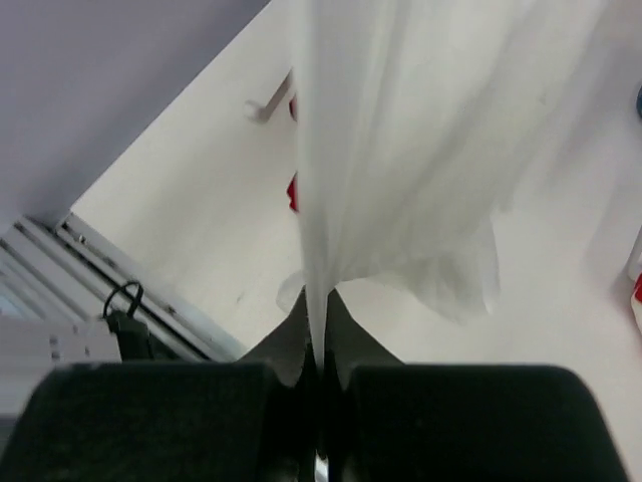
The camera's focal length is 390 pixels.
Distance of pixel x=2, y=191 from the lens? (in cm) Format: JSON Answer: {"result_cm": 49.8}
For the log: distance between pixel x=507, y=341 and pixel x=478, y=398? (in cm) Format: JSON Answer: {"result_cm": 44.9}
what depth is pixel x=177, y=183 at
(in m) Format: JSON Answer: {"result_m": 0.538}
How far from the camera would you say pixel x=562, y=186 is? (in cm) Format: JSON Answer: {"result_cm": 48.8}
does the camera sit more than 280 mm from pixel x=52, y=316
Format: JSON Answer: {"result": true}
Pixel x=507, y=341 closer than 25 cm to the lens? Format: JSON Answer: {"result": false}
